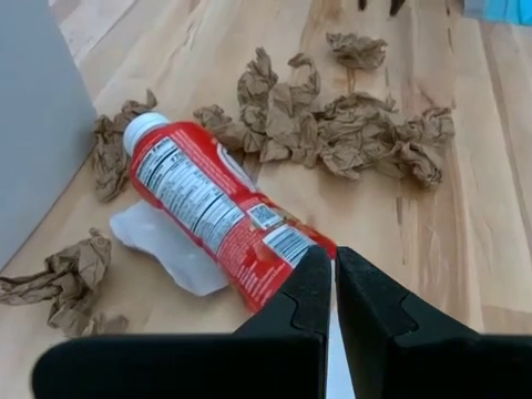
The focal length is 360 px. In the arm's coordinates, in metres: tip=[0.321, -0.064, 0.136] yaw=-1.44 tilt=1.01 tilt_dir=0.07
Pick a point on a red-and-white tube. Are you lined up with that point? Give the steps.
Red-and-white tube: pixel (217, 211)
Where the gripper would land if it went straight down: (301, 373)
Error right in the image: about -0.054 m
Error up in the image: about 0.075 m
Image right, in the arm's axes = (cos(yaw), sin(yaw)) = (cos(-1.44), sin(-1.44)) = (0.130, -0.991)
Image up, in the arm's axes = (-sin(yaw), cos(yaw)) = (0.991, 0.130)
Move = error right * image right + error up * image up = -0.054 * (0.130, -0.991) + 0.075 * (0.991, 0.130) = (0.067, 0.063) m
Goal = tip + move = (0.321, -0.064) + (0.067, 0.063) = (0.388, -0.001) m
Distance to move = sqrt(0.067^2 + 0.063^2) = 0.092 m
Lined up (within 0.02 m)? 0.092 >= 0.02, so no
